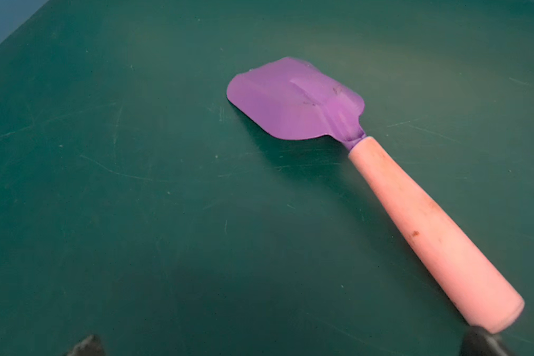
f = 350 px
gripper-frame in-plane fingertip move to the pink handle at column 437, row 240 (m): 0.076 to the right, 0.025 down
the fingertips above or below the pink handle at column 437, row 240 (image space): below
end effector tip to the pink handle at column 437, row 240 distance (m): 0.105
